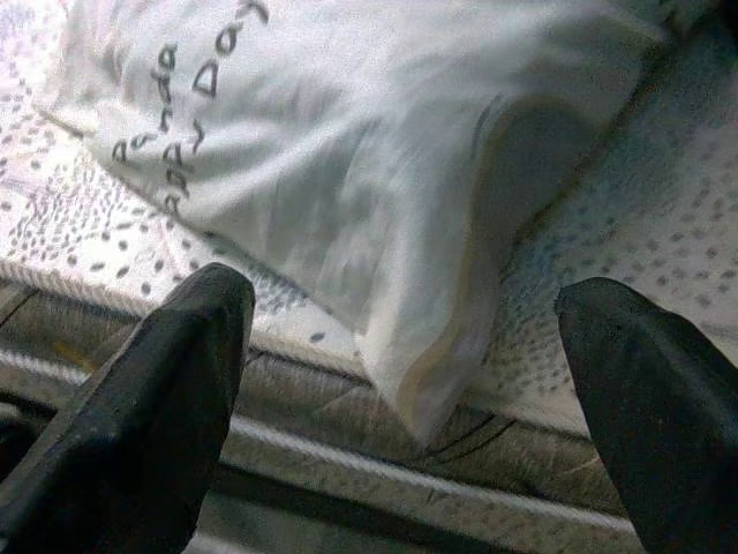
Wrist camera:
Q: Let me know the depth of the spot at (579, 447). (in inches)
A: 9.3 inches.
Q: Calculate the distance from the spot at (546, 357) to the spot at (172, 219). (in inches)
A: 9.7 inches.
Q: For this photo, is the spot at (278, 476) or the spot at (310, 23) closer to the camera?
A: The spot at (310, 23).
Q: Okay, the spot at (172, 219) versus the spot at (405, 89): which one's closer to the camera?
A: The spot at (405, 89).
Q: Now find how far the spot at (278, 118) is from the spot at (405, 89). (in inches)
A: 2.4 inches.
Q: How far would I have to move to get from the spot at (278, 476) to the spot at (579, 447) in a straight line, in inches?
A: 8.7 inches.
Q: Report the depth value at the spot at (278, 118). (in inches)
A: 8.5 inches.
